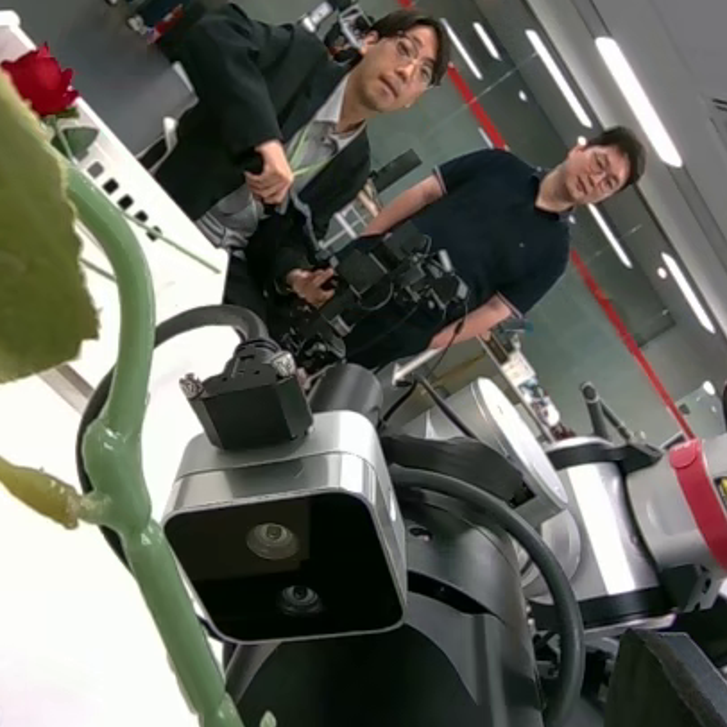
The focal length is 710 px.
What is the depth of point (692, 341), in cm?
516.0
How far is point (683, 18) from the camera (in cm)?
412.9
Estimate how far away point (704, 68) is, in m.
4.241
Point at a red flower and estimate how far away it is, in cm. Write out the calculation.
Pixel: (40, 79)
Endpoints: (24, 56), (69, 110)
Span in the image = sqrt((69 - 24)**2 + (110 - 56)**2) = 70 px
True span ~ 6.9 cm
Depth = focal length * true span / span in the image = 710 * 6.9 / 70 = 70.0 cm
